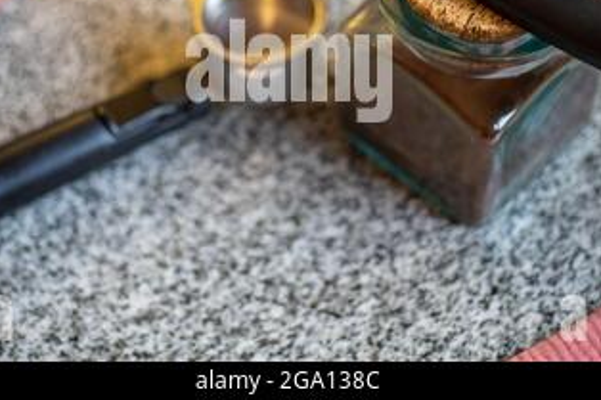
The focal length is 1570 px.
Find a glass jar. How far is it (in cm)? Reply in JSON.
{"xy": [466, 106], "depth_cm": 64.2}
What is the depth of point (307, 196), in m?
0.71
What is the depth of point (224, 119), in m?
0.73
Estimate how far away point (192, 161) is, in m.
0.72
